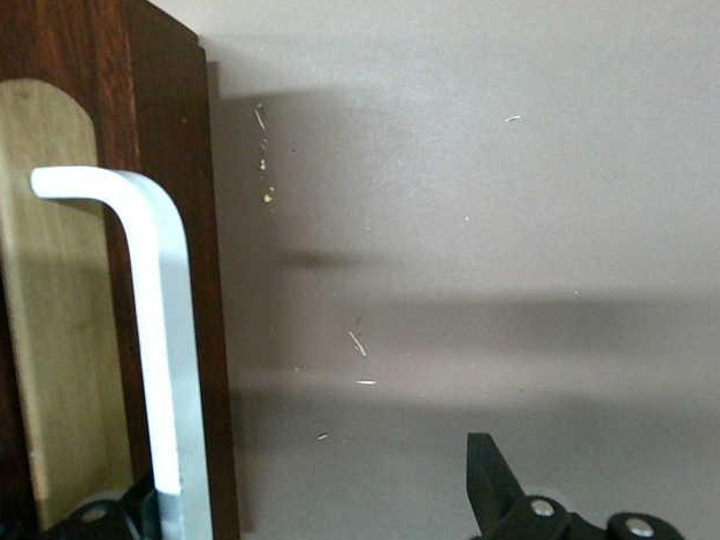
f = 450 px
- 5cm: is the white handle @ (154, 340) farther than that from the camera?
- Yes.
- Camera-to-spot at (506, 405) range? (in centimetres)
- 24.6cm.
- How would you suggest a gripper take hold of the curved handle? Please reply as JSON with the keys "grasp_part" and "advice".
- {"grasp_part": "the long straight section of the handle", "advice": "Close the jaws on opposite sides of the bar, away from the bend, and pull gently and steadily."}
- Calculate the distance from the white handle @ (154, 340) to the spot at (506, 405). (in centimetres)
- 19.7cm.
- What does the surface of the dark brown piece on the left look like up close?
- It has a streaky, reddish-brown wood grain.
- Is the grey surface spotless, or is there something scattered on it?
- Littered with small bits of debris
